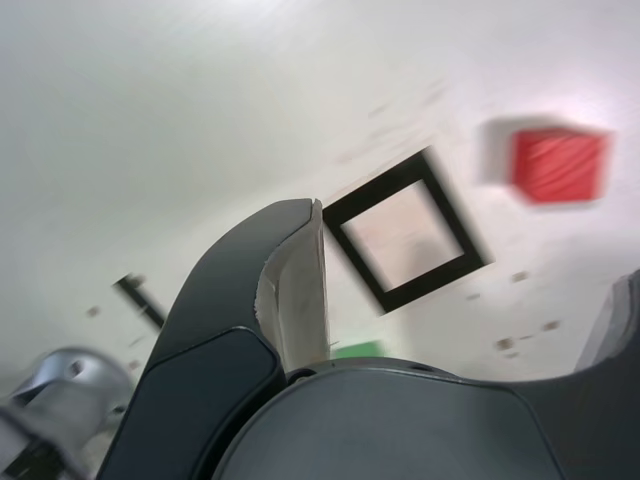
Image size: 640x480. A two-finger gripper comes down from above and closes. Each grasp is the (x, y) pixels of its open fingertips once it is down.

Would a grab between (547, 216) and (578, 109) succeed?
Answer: Yes

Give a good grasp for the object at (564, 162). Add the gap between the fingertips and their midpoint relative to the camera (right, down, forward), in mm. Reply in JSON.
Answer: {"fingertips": [[500, 170], [612, 160]], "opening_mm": 72, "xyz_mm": [165, -52, 268]}

